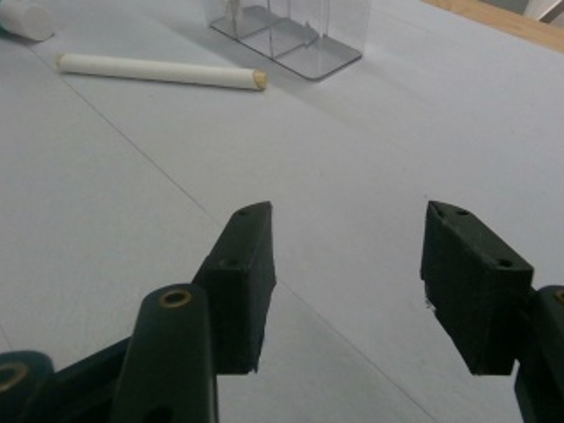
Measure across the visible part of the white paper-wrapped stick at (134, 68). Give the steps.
Physical size ~ 14.6 cm
Edges: (56, 62), (265, 80)
Size in the image = sqrt((265 - 56)**2 + (80 - 62)**2) = 210 px
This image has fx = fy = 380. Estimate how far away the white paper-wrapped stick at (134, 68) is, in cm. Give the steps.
Distance from the camera = focal length * physical size / size in the image = 380 * 14.6 / 210 = 26.4 cm
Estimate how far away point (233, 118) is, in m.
0.239
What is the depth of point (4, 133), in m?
0.225
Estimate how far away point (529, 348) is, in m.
0.070
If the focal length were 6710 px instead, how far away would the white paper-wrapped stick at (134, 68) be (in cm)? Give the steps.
Distance from the camera = focal length * physical size / size in the image = 6710 * 14.6 / 210 = 466.5 cm
